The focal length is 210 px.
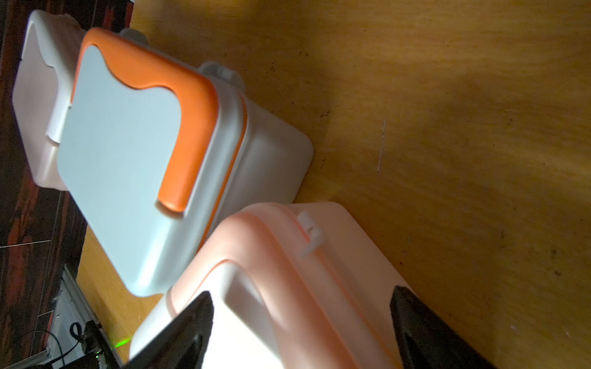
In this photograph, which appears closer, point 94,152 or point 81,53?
point 94,152

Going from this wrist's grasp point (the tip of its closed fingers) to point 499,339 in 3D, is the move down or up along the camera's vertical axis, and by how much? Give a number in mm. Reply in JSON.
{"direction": "down", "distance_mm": 68}

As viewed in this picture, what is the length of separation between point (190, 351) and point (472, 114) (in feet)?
0.813

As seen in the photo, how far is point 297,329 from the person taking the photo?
96mm

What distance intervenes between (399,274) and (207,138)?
0.202m

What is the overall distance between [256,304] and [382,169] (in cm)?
16.8

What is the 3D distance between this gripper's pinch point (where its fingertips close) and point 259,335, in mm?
28

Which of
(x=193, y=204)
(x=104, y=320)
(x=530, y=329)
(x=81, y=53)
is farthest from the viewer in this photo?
(x=104, y=320)

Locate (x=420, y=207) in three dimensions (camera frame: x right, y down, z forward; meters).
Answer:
(0.115, 0.021, 0.196)

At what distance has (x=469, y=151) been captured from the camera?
0.591 ft

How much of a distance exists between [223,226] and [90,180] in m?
0.141

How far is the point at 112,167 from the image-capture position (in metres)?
0.153

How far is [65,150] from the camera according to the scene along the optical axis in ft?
0.661

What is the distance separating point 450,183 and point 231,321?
200 millimetres

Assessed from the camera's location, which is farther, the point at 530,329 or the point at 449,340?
the point at 530,329

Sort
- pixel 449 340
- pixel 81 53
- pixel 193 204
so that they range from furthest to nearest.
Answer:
pixel 81 53
pixel 193 204
pixel 449 340

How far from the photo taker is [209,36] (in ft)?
1.136

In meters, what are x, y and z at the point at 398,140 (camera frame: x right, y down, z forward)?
(0.099, -0.039, 0.207)

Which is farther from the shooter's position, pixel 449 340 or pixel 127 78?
pixel 127 78

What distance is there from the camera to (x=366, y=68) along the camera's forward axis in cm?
22.4

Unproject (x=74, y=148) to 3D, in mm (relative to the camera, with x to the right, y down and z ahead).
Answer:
(-209, -30, 191)

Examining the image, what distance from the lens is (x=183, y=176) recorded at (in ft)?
0.403

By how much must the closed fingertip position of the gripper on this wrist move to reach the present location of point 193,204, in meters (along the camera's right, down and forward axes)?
(-0.068, -0.038, 0.035)

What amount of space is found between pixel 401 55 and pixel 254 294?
0.781ft

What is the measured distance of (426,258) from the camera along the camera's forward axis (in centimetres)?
19.2

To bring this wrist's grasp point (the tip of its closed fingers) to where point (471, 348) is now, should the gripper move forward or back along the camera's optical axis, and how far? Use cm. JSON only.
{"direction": "back", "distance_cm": 3.0}

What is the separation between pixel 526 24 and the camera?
0.166 m
